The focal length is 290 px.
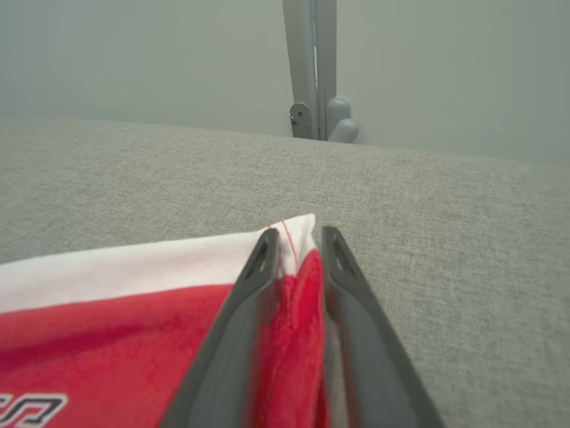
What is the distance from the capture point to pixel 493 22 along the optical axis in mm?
337

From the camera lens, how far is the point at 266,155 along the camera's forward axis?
0.191 metres

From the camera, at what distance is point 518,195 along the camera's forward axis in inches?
5.71

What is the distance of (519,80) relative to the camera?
0.370 metres

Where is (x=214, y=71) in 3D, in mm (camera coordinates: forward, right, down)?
(489, -118, -238)

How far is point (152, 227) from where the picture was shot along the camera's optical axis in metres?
0.146

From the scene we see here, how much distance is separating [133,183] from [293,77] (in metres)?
0.364

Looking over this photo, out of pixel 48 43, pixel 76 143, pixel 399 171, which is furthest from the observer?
pixel 48 43

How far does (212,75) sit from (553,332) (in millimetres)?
530

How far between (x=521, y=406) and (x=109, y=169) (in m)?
0.229

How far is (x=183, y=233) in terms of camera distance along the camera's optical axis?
141mm

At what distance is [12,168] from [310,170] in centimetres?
21.1

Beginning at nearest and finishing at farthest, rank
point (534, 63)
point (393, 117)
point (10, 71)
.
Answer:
point (534, 63) < point (393, 117) < point (10, 71)

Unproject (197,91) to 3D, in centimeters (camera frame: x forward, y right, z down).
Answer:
(52.4, -15.6, -22.0)

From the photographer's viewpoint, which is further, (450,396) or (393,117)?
(393,117)

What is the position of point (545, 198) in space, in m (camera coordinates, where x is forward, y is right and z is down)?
(0.142, 0.131, -0.008)

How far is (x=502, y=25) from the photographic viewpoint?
1.104ft

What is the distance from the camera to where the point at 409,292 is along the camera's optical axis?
109 mm

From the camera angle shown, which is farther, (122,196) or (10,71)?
(10,71)

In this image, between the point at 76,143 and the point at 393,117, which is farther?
the point at 393,117

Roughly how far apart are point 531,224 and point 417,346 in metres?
0.086

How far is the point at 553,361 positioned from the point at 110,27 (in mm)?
649

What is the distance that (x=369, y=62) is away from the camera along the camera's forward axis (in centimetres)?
41.7
